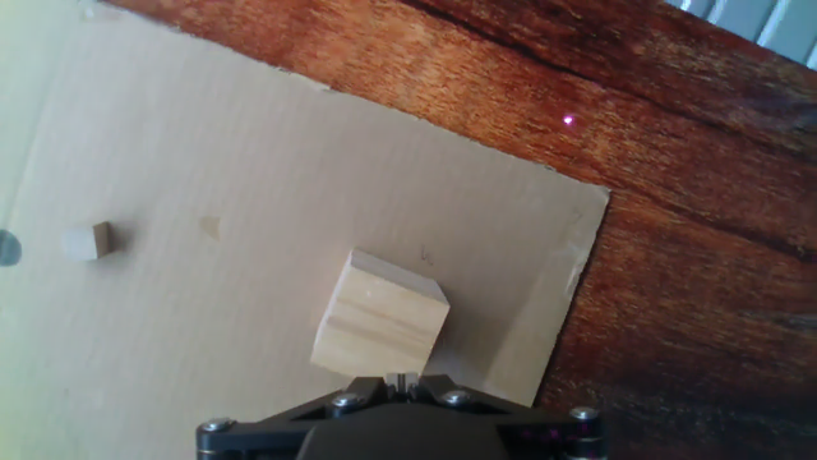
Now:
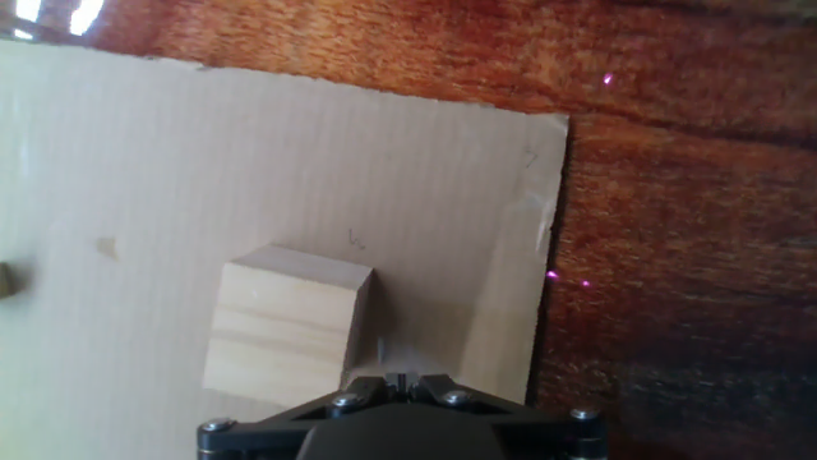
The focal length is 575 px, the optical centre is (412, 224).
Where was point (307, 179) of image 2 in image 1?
[396, 199]
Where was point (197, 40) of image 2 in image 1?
[325, 63]
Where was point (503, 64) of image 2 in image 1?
[569, 138]
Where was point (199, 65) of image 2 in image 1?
[326, 87]
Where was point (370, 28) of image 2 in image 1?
[471, 86]
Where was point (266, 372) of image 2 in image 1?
[365, 359]
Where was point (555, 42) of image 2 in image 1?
[611, 130]
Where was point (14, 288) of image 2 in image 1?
[113, 247]
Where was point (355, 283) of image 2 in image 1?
[441, 297]
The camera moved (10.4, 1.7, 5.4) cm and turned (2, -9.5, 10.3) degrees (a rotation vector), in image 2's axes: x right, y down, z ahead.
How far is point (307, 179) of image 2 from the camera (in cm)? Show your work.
In image 1: (396, 199)
Lens distortion: small
Without the rotation = (396, 199) rotated by (-2, 9.5, -10.3) degrees = (489, 214)
Disparity in x = 489 - 307 = 182 px
Pixels from centre = 489 - 412 = 77 px
Depth = (focal length × move right - pixels from centre × move ahead) / disparity = (575 × 10.4 - 77 × 5.4) / 182 = (5980 - 415.8) / 182 = 5564.2 / 182 = 30.6 cm
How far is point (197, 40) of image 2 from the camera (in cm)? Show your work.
In image 1: (325, 63)
Lens distortion: small
Without the rotation = (325, 63) rotated by (-2, 9.5, -10.3) degrees = (396, 96)
Disparity in x = 396 - 197 = 199 px
Pixels from centre = 396 - 412 = -16 px
Depth = (focal length × move right - pixels from centre × move ahead) / disparity = (575 × 10.4 - (-16) × 5.4) / 199 = (5980 - (-86.4)) / 199 = 6066.4 / 199 = 30.5 cm
